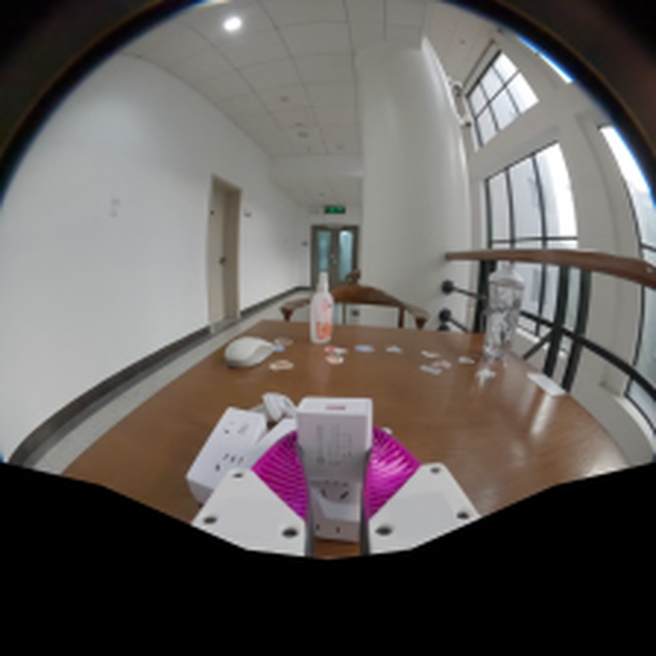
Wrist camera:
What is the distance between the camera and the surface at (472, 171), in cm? 489.4cm.
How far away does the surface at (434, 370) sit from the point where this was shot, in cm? 43.2cm.
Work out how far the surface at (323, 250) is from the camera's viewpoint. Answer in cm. 689.6cm.
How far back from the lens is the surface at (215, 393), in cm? 33.0cm.
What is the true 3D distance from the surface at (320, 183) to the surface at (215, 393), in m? 5.470m.
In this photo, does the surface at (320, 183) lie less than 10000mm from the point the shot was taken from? Yes.
